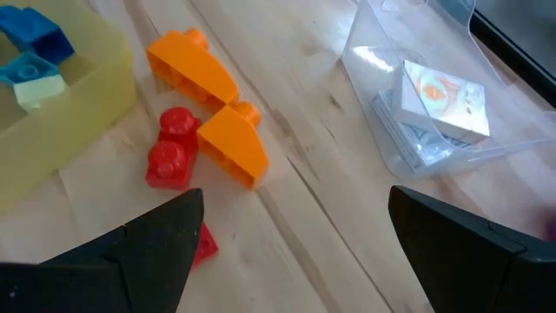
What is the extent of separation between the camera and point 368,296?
8.90 inches

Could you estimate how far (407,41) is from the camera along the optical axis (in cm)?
38.1

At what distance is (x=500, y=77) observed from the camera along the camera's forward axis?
0.379 m

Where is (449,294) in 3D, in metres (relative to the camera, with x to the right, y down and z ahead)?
(0.047, 0.038, 0.077)

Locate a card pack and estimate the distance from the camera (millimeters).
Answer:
(441, 99), 279 millimeters

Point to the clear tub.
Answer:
[381, 60]

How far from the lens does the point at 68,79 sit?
0.266 metres

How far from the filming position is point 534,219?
287mm

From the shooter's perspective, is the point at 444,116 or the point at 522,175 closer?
the point at 444,116

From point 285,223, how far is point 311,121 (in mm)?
110

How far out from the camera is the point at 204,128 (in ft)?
0.766

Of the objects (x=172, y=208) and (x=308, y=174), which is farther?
(x=308, y=174)

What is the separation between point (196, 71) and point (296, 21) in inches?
6.64

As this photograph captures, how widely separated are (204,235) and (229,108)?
10.7 centimetres

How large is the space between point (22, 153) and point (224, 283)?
0.165 m

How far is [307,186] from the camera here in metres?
0.260

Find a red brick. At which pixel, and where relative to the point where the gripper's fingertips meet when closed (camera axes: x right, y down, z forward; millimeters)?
[172,149], offset (-89, -22, 104)

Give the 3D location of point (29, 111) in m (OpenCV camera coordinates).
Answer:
(-0.192, -0.033, 0.218)

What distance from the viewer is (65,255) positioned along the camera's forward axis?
0.199ft

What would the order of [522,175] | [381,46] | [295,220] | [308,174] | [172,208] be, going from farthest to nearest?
[522,175] > [381,46] > [308,174] > [295,220] > [172,208]
